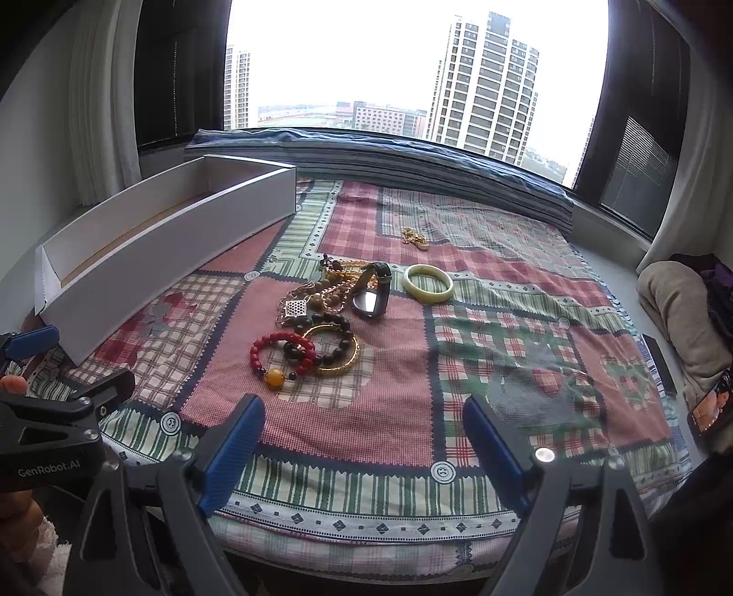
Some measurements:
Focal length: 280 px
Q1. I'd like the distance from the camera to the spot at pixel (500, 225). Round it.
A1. I'd say 0.61 meters.

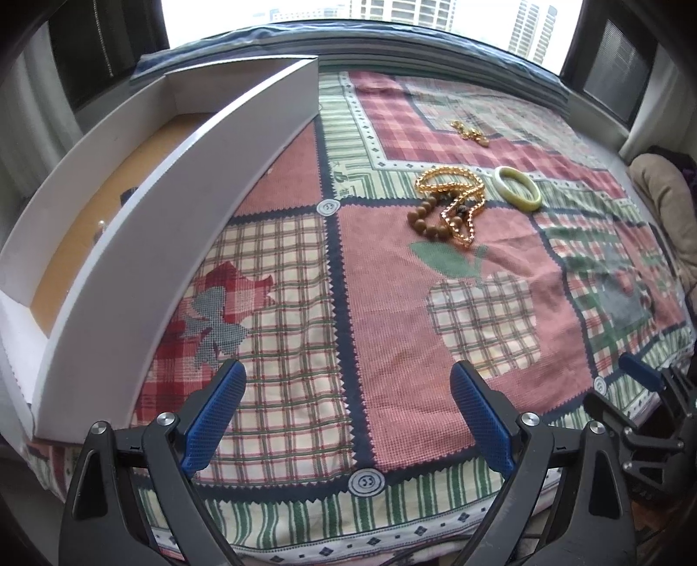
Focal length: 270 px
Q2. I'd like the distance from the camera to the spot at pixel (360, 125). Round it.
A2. I'd say 0.34 meters.

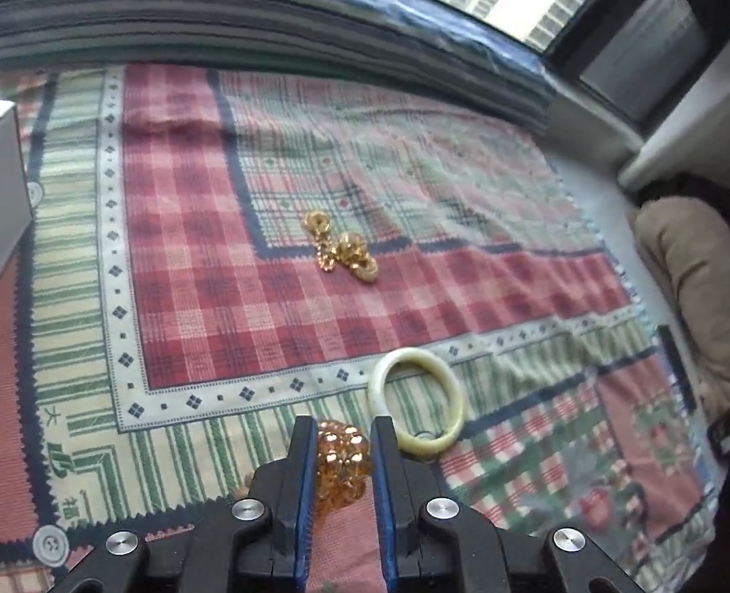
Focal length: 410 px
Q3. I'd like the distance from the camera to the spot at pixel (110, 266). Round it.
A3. I'd say 0.24 meters.

